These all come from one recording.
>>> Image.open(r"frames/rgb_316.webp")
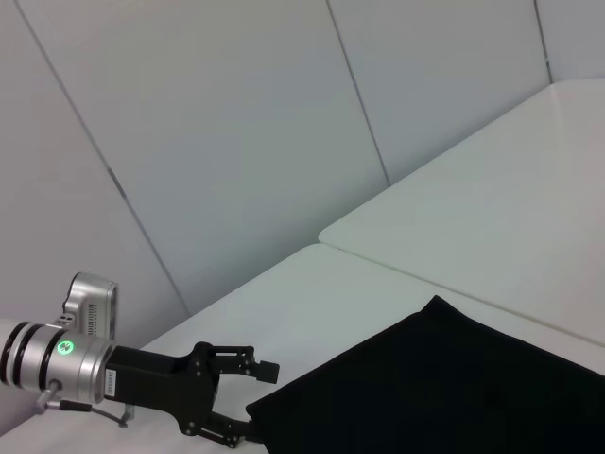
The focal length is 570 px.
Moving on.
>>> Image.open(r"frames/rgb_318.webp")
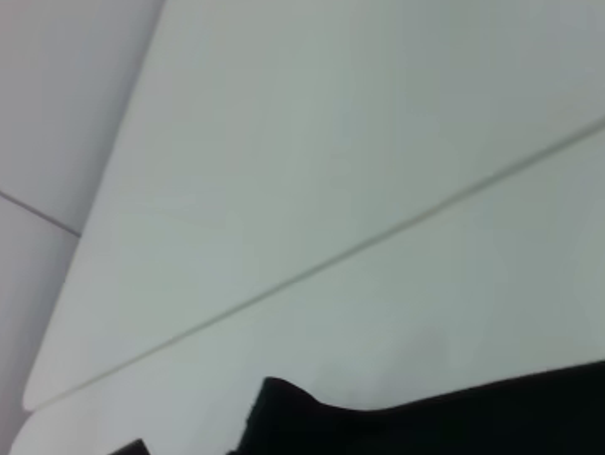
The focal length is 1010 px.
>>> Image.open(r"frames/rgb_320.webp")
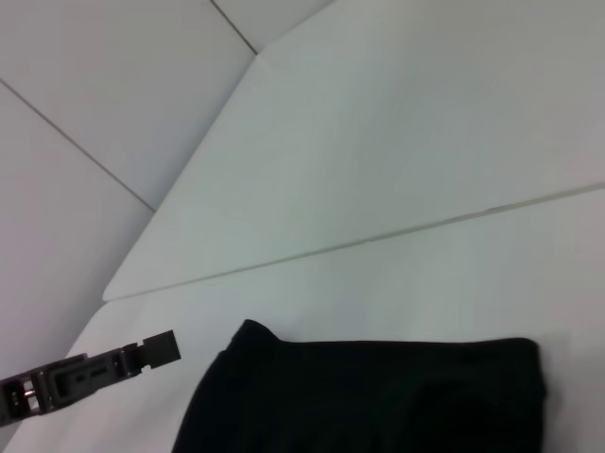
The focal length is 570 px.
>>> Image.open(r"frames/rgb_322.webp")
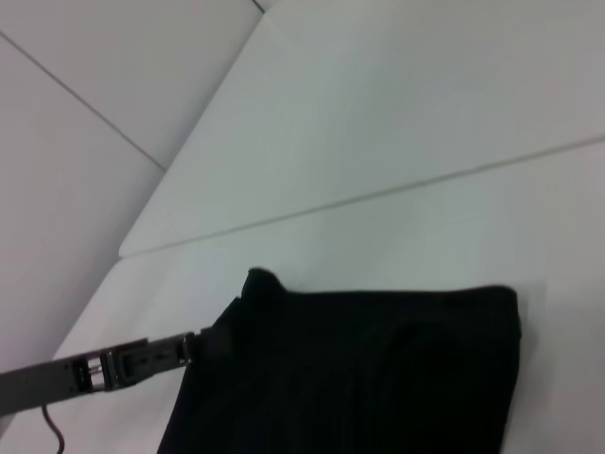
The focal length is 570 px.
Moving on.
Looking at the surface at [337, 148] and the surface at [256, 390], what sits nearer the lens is the surface at [256, 390].
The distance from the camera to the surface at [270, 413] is thirty-eight centimetres.
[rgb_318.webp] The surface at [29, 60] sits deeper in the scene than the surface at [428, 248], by forty-eight centimetres.
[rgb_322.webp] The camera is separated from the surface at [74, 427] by fifty-eight centimetres.
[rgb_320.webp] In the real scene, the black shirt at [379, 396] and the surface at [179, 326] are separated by thirty centimetres, point to point.
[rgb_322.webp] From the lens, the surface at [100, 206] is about eighty-six centimetres away.
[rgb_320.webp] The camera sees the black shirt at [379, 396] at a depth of thirty-three centimetres.
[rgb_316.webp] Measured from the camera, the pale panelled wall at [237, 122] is eighty-four centimetres away.
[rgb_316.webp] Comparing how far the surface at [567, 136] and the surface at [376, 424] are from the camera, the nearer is the surface at [376, 424].
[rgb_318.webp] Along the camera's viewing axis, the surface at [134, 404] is sixty-one centimetres out.
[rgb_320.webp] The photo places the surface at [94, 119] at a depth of eighty-six centimetres.
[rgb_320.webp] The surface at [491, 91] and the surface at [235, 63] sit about sixty-seven centimetres from each other.
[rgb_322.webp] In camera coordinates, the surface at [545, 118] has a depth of thirty-nine centimetres.
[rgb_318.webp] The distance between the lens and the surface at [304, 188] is fifty-six centimetres.
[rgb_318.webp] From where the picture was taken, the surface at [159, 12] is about one hundred one centimetres away.
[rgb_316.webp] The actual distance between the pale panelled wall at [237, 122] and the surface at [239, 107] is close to two centimetres.
